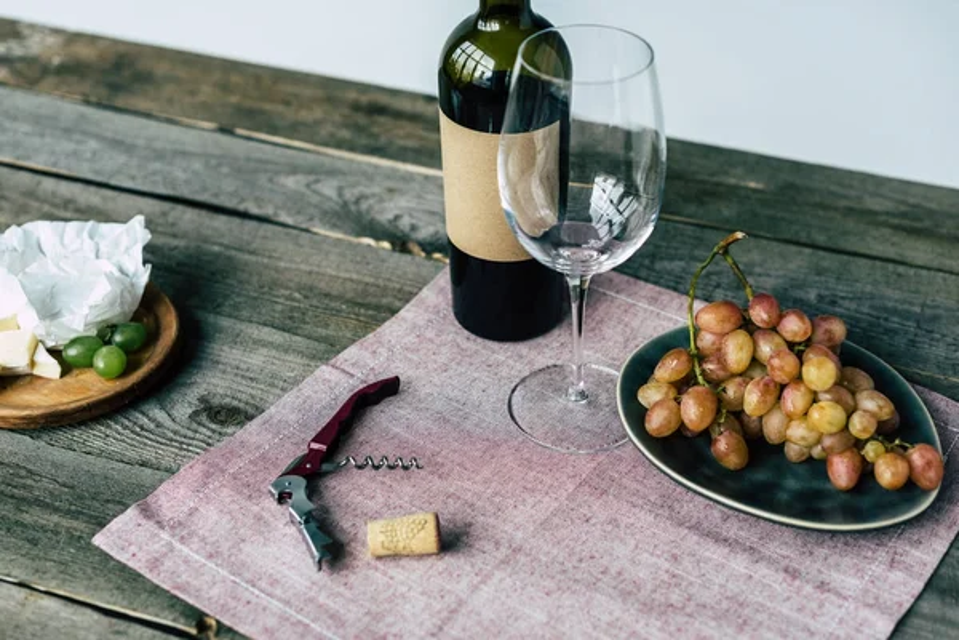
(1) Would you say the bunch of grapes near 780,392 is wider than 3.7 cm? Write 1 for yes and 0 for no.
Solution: 1
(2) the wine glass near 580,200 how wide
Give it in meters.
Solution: 0.080 m
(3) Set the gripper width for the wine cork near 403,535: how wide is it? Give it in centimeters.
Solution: 1.9 cm
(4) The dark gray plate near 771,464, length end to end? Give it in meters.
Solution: 0.166 m
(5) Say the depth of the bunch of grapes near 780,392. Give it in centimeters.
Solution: 88.9 cm
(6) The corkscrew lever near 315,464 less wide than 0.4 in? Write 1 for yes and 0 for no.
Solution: 0
